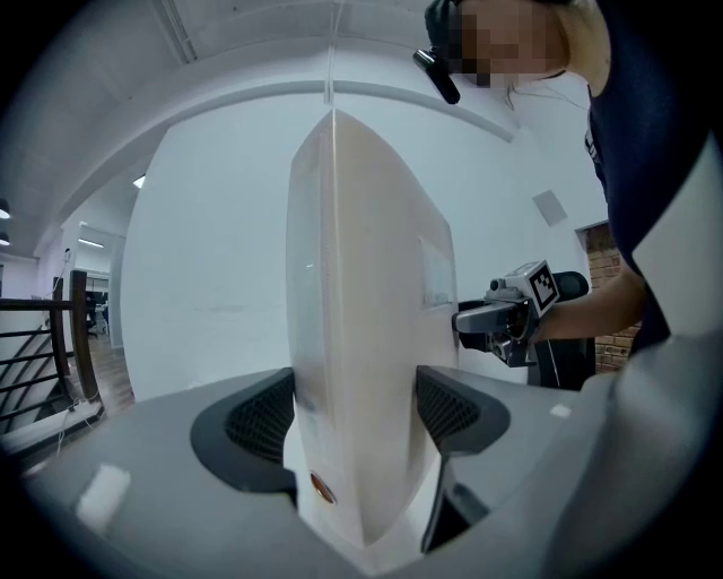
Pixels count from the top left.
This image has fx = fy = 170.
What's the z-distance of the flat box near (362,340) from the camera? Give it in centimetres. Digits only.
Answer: 6.9
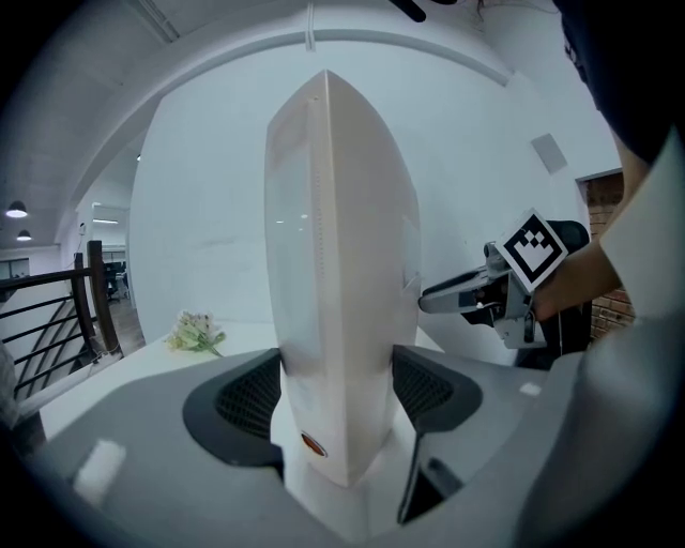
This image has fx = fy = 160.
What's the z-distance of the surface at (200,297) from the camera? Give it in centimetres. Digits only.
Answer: 50.1
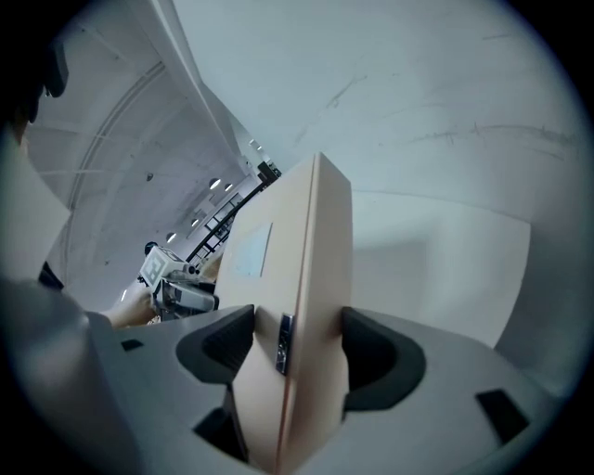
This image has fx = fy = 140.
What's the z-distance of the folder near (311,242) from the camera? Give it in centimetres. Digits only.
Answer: 9.8
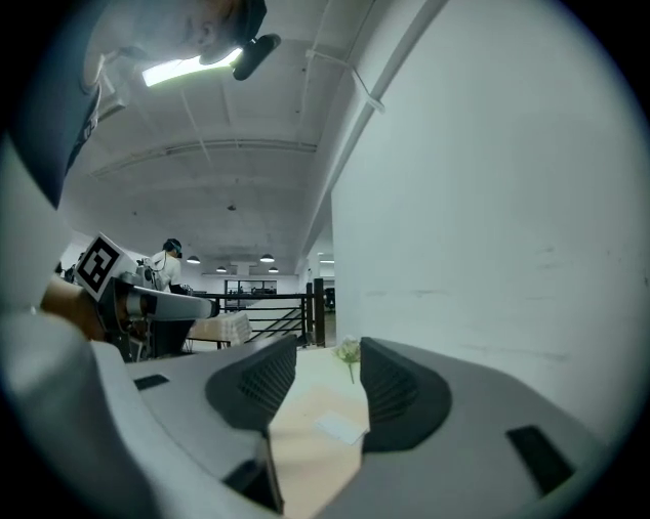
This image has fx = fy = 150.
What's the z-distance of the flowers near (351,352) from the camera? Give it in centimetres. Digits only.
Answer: 59.4
